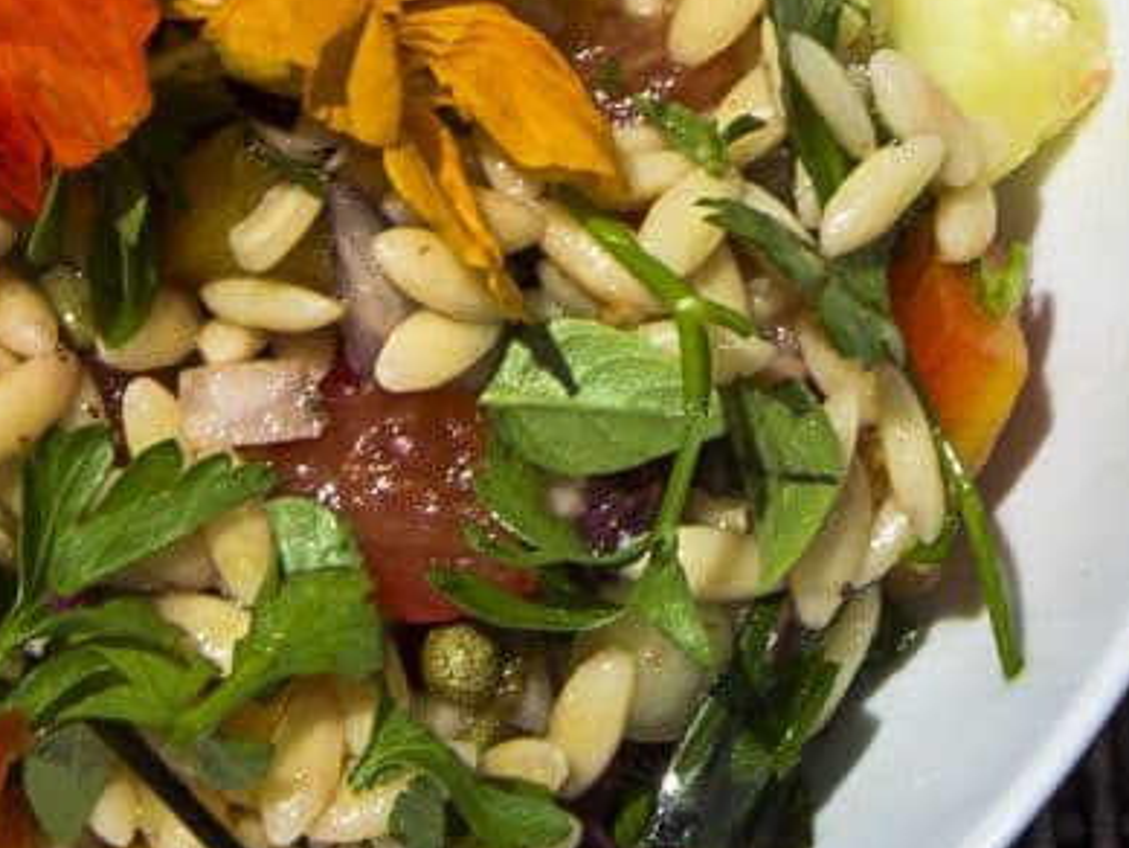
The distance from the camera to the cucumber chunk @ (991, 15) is 0.329 m.
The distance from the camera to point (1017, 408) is 0.337 m.
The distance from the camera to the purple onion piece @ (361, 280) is 0.314 m.
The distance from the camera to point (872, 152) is 0.315 m.
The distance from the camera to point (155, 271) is 0.313 m.
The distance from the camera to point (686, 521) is 0.315 m.
